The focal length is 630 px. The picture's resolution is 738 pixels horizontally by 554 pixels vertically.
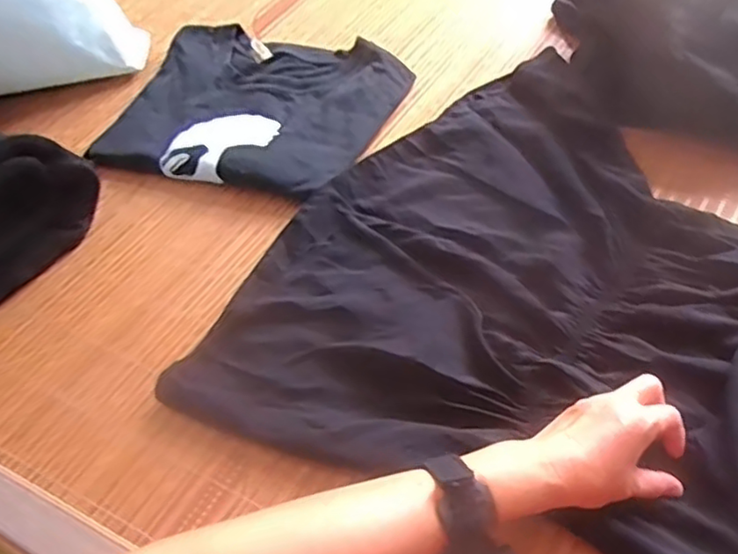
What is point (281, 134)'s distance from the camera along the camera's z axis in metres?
0.761

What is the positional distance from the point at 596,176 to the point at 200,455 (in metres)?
0.452

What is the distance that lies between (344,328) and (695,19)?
473 mm

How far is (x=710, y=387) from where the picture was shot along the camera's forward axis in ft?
1.500

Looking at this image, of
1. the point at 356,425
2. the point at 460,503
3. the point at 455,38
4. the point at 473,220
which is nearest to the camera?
the point at 460,503

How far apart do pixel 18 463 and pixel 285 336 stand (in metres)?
0.238

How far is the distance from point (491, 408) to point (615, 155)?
12.74 inches

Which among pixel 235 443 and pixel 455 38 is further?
pixel 455 38

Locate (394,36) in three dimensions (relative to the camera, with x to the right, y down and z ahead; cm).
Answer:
(4.4, -31.3, 89.0)

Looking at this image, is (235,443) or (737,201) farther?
(737,201)

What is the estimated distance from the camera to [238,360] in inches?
22.73

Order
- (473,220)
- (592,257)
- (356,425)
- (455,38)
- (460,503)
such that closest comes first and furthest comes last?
(460,503), (356,425), (592,257), (473,220), (455,38)

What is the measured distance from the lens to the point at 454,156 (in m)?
0.708

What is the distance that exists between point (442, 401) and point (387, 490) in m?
0.151

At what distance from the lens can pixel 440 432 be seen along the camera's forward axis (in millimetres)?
484

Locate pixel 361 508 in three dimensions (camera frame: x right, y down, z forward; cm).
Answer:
(-0.3, 12.9, 34.2)

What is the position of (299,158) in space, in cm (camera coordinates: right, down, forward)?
(-6.8, -12.4, 73.8)

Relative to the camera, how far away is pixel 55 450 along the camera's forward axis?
570 millimetres

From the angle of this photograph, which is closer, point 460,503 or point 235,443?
point 460,503

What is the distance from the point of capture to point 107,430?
0.575 meters

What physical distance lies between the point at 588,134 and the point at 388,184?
0.728ft

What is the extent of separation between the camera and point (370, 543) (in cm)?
33.2

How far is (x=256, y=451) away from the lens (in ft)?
1.708
